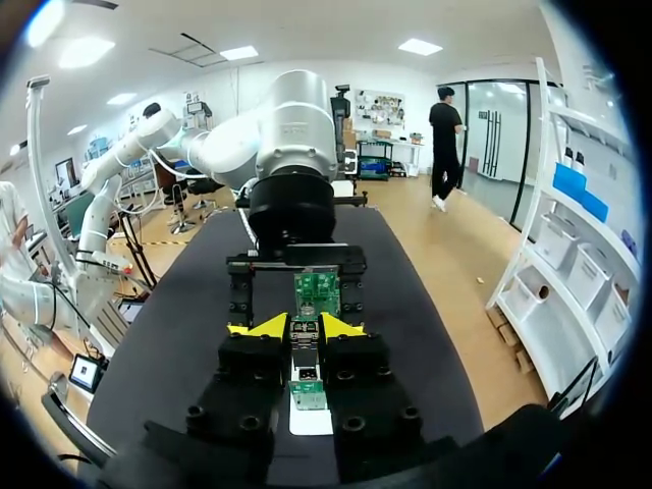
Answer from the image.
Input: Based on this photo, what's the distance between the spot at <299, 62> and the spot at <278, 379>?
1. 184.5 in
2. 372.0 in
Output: 1.
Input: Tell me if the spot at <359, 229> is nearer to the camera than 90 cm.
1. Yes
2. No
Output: 1.
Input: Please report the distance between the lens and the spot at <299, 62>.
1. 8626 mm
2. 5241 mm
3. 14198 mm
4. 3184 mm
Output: 4.
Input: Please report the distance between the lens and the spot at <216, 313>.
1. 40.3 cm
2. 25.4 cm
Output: 1.
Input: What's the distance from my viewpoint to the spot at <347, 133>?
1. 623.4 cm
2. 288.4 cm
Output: 2.
